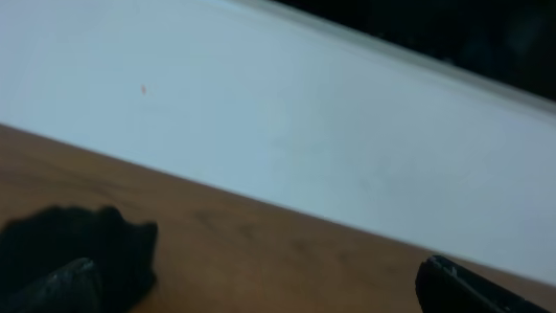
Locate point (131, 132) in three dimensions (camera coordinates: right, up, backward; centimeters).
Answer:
(-29.1, 4.7, -65.4)

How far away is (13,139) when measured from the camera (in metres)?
0.622

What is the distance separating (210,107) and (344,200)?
341 millimetres

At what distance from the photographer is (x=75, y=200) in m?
0.558

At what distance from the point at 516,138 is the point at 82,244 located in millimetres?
757

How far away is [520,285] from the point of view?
2.661 feet

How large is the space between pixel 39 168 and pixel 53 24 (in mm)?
253

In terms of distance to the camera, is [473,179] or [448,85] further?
[473,179]

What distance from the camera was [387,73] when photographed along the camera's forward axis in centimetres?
59.5

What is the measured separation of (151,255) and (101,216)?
0.303 ft

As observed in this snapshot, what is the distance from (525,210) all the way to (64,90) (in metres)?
0.963

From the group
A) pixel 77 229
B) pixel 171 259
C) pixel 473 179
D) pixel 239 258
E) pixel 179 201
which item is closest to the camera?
pixel 77 229

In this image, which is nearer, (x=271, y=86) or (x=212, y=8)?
(x=212, y=8)

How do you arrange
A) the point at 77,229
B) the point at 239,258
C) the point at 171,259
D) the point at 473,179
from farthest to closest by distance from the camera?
the point at 473,179 → the point at 239,258 → the point at 171,259 → the point at 77,229

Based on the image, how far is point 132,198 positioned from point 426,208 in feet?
1.970

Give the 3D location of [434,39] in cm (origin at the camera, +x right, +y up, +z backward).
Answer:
(31.1, 23.4, -69.0)

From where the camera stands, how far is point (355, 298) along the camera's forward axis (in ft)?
1.963

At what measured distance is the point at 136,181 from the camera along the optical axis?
25.49 inches

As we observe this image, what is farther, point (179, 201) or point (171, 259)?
point (179, 201)

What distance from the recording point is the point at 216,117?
2.090 feet

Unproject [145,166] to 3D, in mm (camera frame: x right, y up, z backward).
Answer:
(-276, -22, -693)

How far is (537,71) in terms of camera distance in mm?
720

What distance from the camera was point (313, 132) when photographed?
0.651 metres
